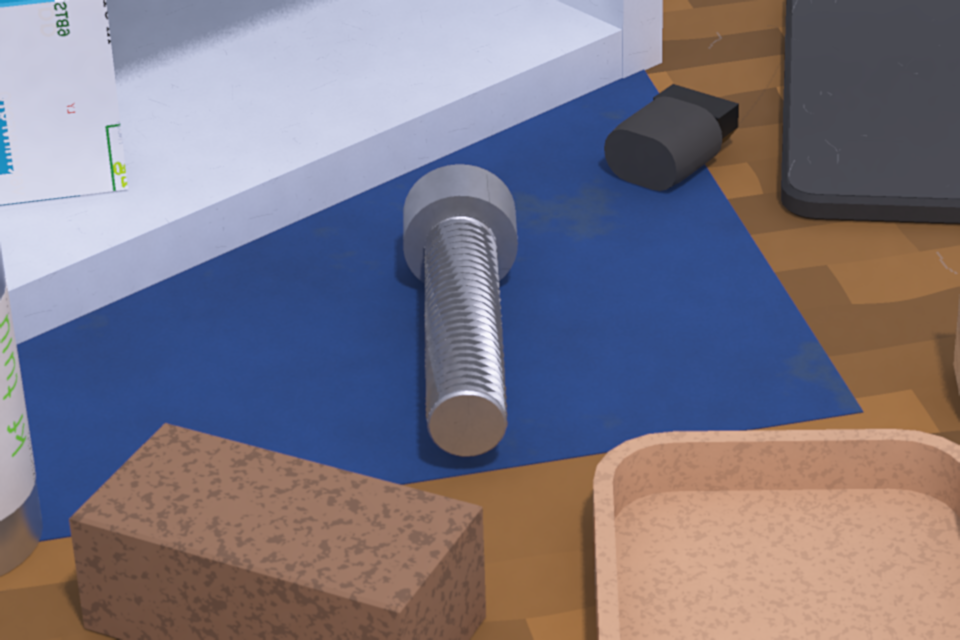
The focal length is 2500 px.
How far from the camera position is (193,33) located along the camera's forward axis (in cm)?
79.1

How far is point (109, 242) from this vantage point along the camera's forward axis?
0.682 m

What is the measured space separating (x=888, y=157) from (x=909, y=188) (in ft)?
0.062

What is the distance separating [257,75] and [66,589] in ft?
0.756

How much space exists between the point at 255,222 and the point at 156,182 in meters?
0.030

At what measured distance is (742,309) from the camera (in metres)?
0.675

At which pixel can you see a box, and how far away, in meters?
(271, 550), 0.539 meters

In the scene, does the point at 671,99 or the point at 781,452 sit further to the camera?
the point at 671,99

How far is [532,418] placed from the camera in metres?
0.634

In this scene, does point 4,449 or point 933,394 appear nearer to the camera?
point 4,449

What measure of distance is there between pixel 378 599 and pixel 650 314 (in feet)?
0.577

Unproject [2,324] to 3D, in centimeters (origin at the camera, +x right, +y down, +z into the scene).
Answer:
(-10.7, 0.1, 56.1)

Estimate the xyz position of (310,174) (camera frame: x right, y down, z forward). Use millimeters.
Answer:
(-49, -42, 719)

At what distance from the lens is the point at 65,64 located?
2.234ft

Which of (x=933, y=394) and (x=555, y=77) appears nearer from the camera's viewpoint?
(x=933, y=394)

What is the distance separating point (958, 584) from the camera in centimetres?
56.9

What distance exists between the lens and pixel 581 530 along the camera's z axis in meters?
0.595

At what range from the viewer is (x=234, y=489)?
55.8 cm
